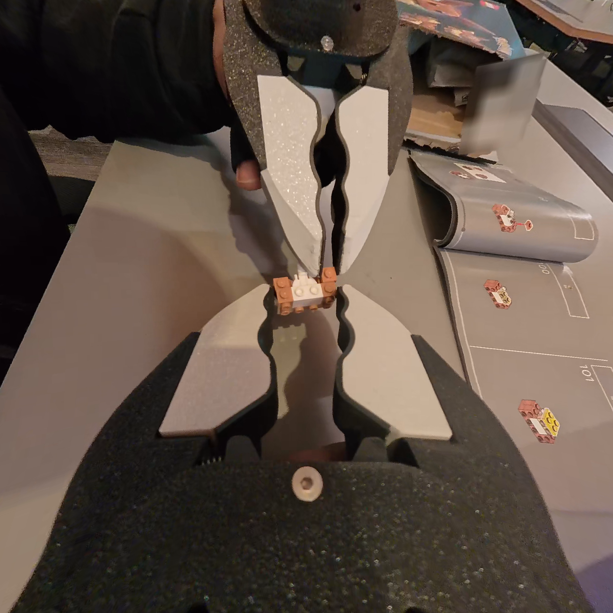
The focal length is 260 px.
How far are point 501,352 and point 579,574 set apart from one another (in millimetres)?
119

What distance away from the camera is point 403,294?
20.6 centimetres

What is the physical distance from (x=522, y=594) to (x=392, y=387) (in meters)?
0.041

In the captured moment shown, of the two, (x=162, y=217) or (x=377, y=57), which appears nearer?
(x=377, y=57)

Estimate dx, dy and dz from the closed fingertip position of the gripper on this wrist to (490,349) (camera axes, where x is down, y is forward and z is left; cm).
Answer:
(4.1, 4.5, -13.6)

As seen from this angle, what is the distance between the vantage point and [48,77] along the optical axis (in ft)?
0.650

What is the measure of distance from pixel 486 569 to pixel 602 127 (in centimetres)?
68.4

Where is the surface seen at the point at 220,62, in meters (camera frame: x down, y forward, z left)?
(-0.146, 0.153, 0.051)

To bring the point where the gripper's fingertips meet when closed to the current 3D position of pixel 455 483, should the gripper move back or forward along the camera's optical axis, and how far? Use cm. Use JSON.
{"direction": "back", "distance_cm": 9.0}

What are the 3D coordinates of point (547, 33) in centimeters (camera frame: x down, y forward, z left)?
(-169.3, 159.4, -149.5)

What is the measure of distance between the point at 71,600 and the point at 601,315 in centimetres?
34.3

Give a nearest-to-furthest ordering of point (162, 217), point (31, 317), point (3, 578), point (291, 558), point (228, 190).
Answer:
1. point (291, 558)
2. point (3, 578)
3. point (31, 317)
4. point (162, 217)
5. point (228, 190)

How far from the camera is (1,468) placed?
0.124m

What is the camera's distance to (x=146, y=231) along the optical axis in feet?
0.667

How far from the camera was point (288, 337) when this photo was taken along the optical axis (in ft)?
0.578

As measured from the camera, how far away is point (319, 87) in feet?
0.466

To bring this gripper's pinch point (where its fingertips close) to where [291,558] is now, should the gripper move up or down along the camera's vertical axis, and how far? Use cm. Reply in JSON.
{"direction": "down", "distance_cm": 5.0}

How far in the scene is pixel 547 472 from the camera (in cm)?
15.4

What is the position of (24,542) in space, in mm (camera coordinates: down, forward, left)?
(104, 113, 124)

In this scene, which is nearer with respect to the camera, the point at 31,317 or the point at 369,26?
the point at 369,26

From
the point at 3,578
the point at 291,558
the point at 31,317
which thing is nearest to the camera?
the point at 291,558

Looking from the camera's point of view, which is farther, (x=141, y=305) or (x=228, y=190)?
(x=228, y=190)

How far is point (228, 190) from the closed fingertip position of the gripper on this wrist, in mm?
155

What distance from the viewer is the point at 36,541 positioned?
0.114m

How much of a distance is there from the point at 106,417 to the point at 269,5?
214mm

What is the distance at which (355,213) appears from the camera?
0.417 ft

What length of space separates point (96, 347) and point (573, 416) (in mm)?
312
